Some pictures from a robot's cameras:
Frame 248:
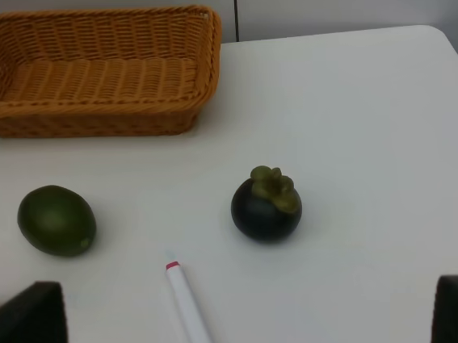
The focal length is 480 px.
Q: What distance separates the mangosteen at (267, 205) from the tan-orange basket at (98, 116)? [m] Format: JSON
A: {"value_m": 0.211}
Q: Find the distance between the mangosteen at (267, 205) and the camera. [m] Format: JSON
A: {"value_m": 0.402}
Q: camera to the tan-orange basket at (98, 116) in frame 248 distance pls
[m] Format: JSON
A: {"value_m": 0.503}
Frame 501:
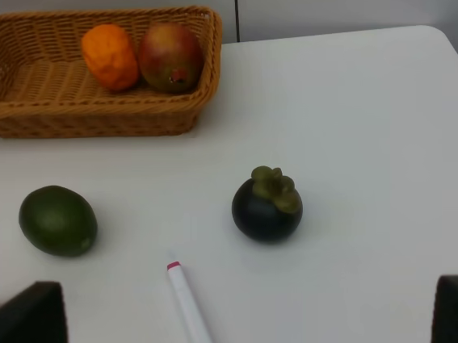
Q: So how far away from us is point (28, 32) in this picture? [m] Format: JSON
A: {"value_m": 0.621}
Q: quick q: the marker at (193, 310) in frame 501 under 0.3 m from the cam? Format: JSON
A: {"value": false}
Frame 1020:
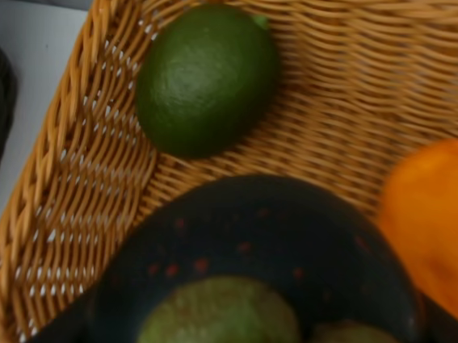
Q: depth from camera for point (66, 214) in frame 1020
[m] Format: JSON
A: {"value_m": 0.202}
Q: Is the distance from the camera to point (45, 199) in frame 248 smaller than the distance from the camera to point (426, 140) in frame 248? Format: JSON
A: {"value": true}
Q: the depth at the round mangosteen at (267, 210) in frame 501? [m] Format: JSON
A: {"value_m": 0.402}
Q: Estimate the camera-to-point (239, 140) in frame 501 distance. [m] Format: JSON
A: {"value_m": 0.528}
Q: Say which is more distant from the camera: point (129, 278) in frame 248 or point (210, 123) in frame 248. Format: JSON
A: {"value": "point (210, 123) in frame 248"}
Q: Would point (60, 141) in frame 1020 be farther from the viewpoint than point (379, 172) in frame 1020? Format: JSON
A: {"value": false}
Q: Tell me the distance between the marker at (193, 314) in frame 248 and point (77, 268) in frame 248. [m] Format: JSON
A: {"value_m": 0.121}
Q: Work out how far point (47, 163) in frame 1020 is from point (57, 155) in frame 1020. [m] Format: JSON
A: {"value_m": 0.005}
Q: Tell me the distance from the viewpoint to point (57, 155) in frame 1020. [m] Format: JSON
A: {"value_m": 0.193}
